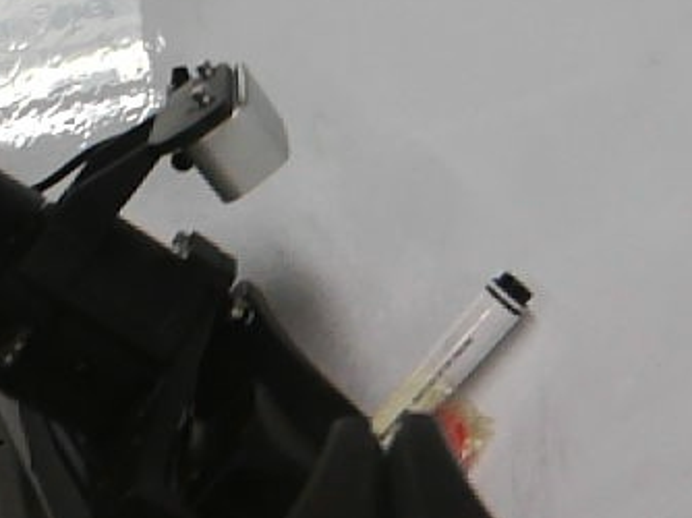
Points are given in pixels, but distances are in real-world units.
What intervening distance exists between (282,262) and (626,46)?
0.547 feet

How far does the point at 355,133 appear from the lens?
43.3 centimetres

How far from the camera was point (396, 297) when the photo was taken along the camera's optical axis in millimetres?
387

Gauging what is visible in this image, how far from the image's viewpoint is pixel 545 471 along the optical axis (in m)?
0.326

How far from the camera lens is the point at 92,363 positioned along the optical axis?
292mm

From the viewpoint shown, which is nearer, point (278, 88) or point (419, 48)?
point (419, 48)

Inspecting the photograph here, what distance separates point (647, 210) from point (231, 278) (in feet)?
0.457

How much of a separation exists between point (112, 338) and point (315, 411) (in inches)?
2.85

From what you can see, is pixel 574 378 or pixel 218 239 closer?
pixel 574 378

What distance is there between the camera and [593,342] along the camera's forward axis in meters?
0.331

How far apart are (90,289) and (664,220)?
18.2 cm

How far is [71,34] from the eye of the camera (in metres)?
0.615

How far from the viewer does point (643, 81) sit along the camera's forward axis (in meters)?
0.352

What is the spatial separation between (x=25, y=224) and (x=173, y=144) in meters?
0.046

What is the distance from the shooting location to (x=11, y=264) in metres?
0.283

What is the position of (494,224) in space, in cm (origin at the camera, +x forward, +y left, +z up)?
(37.1, -5.5, 1.3)

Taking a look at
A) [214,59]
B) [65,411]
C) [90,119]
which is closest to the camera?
[65,411]

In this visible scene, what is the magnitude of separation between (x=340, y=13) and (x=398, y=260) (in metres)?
0.136

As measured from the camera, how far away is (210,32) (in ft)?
1.715

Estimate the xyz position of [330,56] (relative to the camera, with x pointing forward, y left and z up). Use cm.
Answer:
(45.9, 0.7, 9.2)

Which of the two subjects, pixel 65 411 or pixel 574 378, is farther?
pixel 574 378

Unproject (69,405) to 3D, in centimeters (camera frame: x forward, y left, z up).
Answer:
(29.6, 7.9, -4.1)

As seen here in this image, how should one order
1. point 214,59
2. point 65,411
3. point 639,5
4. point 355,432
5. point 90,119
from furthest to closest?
1. point 90,119
2. point 214,59
3. point 639,5
4. point 65,411
5. point 355,432
